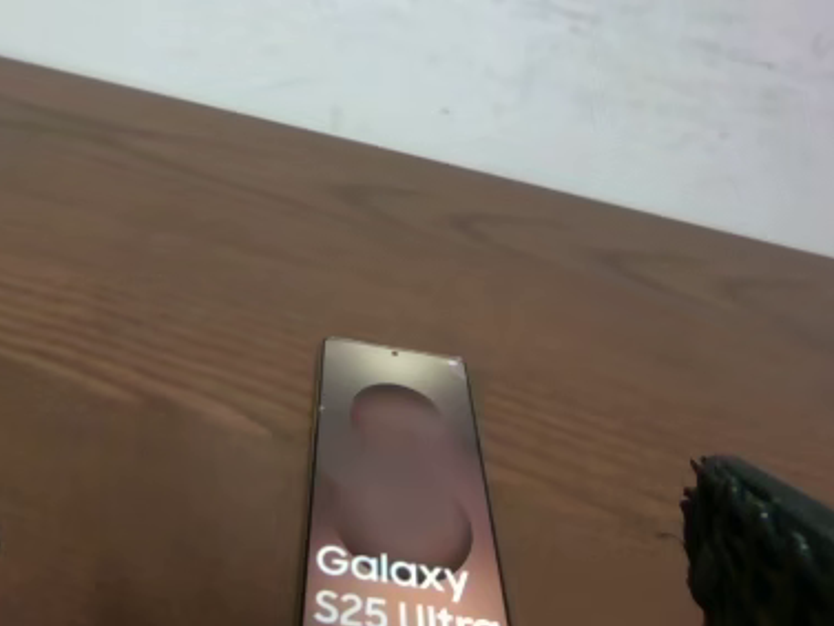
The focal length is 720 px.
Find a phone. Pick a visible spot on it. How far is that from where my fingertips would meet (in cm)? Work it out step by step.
Where the fingertips would meet: at (305, 503), depth: about 9.5 cm
Phone: at (403, 578), depth: about 26.1 cm
Ahead = object depth - fingertip depth = 26.1 - 9.5 = 16.6 cm
Right of the fingertips: about 3.4 cm
Down from the fingertips: about 8.6 cm
Straight-line distance = sqrt(ahead^2 + right^2 + down^2) = sqrt(16.6^2 + 3.4^2 + 8.6^2) = 19.0 cm
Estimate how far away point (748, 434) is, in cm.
38.5
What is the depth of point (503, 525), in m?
0.302
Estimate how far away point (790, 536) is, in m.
0.072
